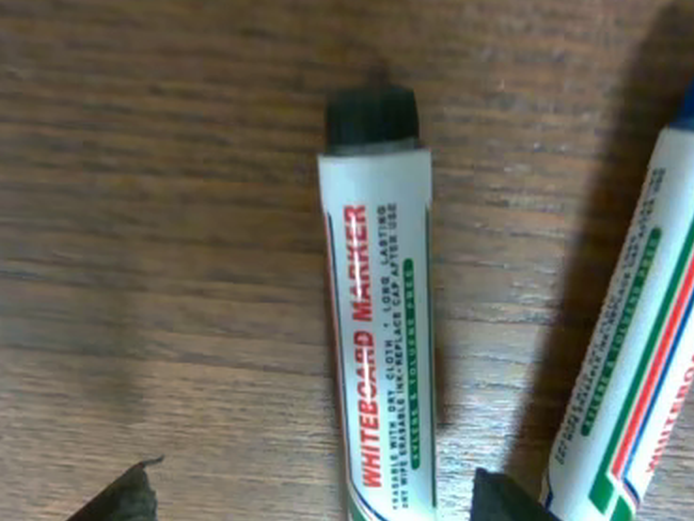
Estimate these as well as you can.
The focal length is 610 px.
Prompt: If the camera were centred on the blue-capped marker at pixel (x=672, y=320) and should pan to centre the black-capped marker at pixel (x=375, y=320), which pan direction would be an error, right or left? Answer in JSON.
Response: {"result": "right"}

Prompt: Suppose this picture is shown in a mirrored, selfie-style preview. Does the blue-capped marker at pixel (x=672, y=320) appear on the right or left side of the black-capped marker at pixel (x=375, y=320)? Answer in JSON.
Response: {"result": "left"}

